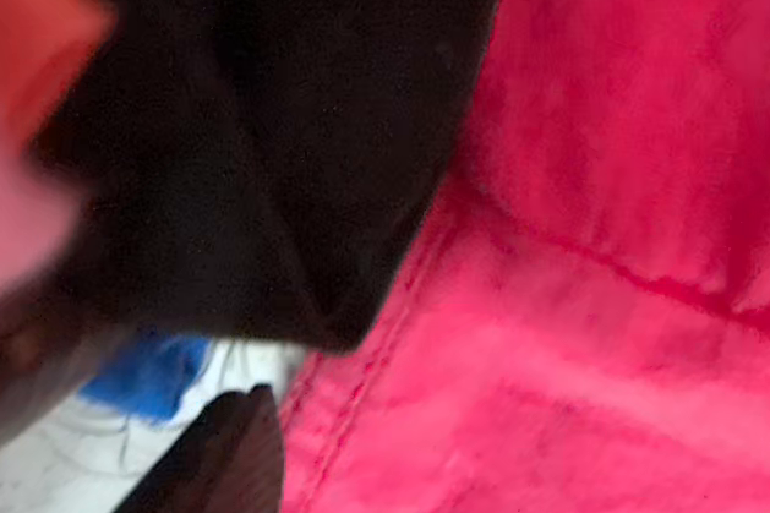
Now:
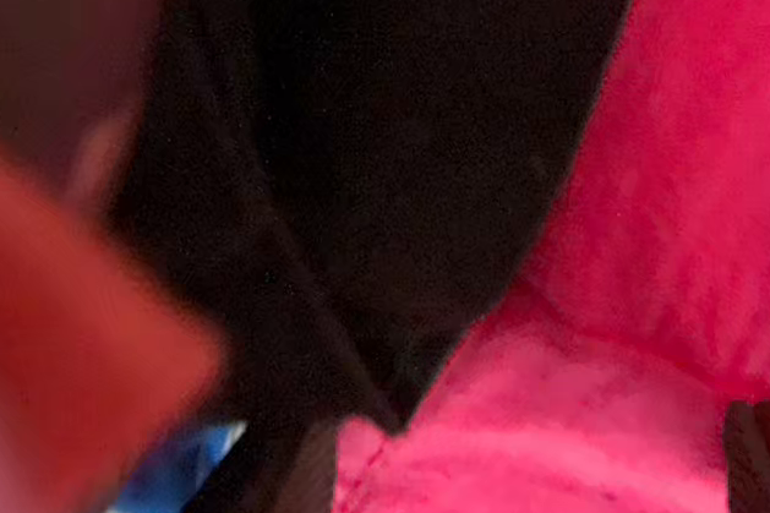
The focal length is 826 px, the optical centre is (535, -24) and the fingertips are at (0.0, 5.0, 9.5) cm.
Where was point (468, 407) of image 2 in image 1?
[429, 312]
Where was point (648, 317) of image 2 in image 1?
[586, 223]
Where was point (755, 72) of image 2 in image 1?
[672, 0]
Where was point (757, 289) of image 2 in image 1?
[686, 197]
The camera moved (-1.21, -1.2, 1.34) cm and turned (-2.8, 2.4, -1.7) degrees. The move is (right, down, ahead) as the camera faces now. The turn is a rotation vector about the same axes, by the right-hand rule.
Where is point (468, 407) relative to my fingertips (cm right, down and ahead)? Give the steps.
In image 1: (429, 312)
Lens distortion: small
With the camera's turn undone = (429, 312) rotated by (2.8, -2.4, 1.7) degrees = (387, 264)
Parallax in y = 264 - 407 = -143 px
Pixels from centre = 264 - (-24) = 288 px
Depth = (focal length * move down - pixels from centre * move ahead) / parallax = (826 * (-1.2) - 288 * 1.34) / (-143) = (-991.2 - 385.92) / (-143) = -1377.12 / (-143) = 9.6 cm
Right of the camera ~ -0.8 cm
Down from the camera ~ 4.7 cm
Offset = (right, down, depth) - fingertips = (-0.8, 4.7, 9.6) - (0.0, 5.0, 9.5) = (-0.8, -0.3, 0.1) cm
Between the fingers? yes
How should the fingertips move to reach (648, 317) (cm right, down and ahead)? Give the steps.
In image 1: (586, 223)
Lens distortion: small
With the camera's turn undone = (586, 223) rotated by (2.8, -2.4, 1.7) degrees = (544, 180)
Parallax in y = 180 - 317 = -137 px
Pixels from centre = 180 - (-24) = 204 px
Depth = (focal length * move down - pixels from centre * move ahead) / parallax = (826 * (-1.2) - 204 * 1.34) / (-137) = (-991.2 - 273.36) / (-137) = -1264.56 / (-137) = 9.2 cm
Right of the camera ~ 1.3 cm
Down from the camera ~ 3.6 cm
Offset = (right, down, depth) - fingertips = (1.3, 3.6, 9.2) - (0.0, 5.0, 9.5) = (1.3, -1.4, -0.3) cm
Between the fingers? maybe
